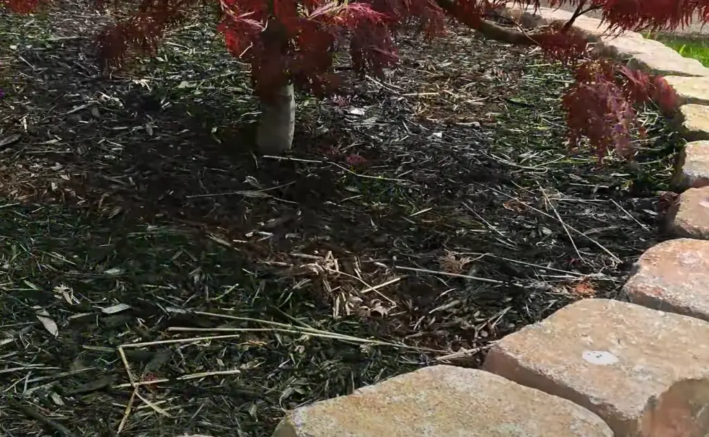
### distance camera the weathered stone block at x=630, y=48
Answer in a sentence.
I'd estimate 3.33 m.

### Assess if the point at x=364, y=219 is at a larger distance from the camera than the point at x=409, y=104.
no

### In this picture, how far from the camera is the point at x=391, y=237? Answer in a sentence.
I'd say 2.25 m.

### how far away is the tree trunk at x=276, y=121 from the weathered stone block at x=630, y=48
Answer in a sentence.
It's about 1.32 m.

